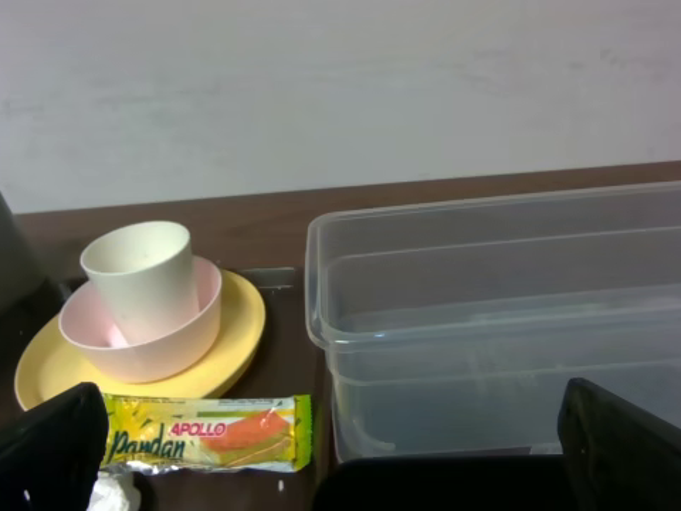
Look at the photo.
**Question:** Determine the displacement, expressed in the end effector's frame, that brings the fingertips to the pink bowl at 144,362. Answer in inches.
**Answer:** Shift 4.9 inches left, 5.0 inches down and 7.2 inches forward.

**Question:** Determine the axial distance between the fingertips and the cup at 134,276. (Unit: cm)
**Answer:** Approximately 19.0 centimetres.

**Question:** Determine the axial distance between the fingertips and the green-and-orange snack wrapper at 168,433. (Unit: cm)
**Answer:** That'd be 12.9 centimetres.

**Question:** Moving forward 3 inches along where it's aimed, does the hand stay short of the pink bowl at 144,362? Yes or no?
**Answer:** yes

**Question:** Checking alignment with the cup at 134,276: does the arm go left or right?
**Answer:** Should be left.

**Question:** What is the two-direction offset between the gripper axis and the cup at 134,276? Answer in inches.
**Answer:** The in-plane displacement from the gripper axis to the cup at 134,276 amounts to 4.8 inches left and 2.5 inches down.

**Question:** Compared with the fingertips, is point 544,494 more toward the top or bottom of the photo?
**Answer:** Point 544,494 is nearer the bottom of the photo than the fingertips.

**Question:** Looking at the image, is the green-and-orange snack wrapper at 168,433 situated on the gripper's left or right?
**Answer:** I'd say left.

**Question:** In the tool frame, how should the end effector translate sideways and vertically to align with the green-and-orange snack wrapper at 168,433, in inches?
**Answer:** You'd move 3.6 inches left and 5.4 inches down.

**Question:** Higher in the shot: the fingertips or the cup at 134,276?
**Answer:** In the shot, the cup at 134,276 appears higher than the fingertips.

